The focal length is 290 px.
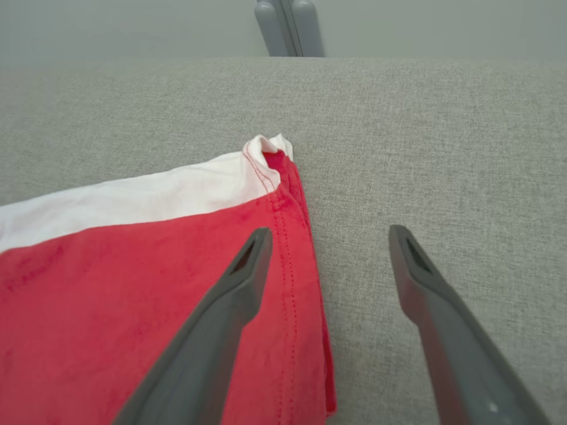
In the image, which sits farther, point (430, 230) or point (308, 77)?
point (308, 77)

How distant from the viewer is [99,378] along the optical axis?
146mm

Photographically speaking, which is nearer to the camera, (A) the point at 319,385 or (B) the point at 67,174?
(A) the point at 319,385

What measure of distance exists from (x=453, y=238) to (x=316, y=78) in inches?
6.06

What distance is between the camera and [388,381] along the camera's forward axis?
0.406 ft

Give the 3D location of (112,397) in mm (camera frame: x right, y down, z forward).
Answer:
(-78, 85, 140)

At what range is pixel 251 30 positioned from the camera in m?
0.545

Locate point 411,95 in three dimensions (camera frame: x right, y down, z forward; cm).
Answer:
(8.8, -8.1, 19.1)

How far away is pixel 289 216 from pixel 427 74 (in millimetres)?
147

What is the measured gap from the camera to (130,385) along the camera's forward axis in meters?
0.140

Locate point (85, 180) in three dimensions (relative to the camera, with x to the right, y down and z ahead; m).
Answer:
(-0.142, -0.023, 0.225)

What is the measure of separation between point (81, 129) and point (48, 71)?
138 millimetres

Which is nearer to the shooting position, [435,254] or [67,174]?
[435,254]

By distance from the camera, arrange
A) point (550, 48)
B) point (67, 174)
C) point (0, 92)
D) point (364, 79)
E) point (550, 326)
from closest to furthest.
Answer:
point (550, 326) → point (364, 79) → point (67, 174) → point (0, 92) → point (550, 48)

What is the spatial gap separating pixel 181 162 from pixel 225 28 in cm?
46.8

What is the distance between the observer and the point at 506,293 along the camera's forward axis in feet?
0.407

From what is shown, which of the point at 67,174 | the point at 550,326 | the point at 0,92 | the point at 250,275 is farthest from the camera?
the point at 0,92

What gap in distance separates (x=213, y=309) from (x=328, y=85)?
0.190m

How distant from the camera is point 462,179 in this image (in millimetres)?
153

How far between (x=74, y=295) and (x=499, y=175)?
24.4 centimetres

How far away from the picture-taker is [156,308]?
0.157m

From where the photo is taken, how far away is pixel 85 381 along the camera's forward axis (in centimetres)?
14.7

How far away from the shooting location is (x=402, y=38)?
18.58 inches
